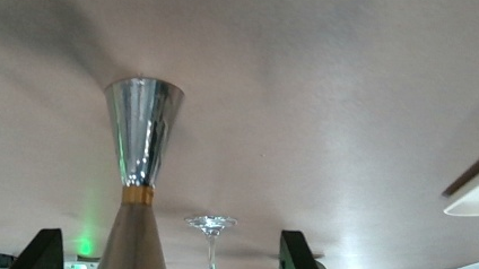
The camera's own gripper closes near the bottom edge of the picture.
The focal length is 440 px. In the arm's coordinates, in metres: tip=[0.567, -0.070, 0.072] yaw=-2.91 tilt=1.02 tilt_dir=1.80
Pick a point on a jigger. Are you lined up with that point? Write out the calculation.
Jigger: pixel (136, 216)
Going straight down, the gripper lands at: (175, 70)
Gap right in the image ≈ -0.016 m
Gap up in the image ≈ -0.021 m
Image right, in the arm's axes = (cos(yaw), sin(yaw)) = (cos(-2.91), sin(-2.91)) = (-0.973, -0.230)
Image up, in the arm's axes = (-sin(yaw), cos(yaw)) = (0.230, -0.973)
Move = gap right × image right + gap up × image up = -0.016 × (-0.973, -0.230) + (-0.021) × (0.230, -0.973) = (0.011, 0.024) m
New position = tip + move = (0.567, -0.070) + (0.011, 0.024) = (0.578, -0.046) m
Distance to move = √(0.011² + 0.024²) = 0.026 m
Lined up (within 0.02 m)? 0.026 ≥ 0.02, so no
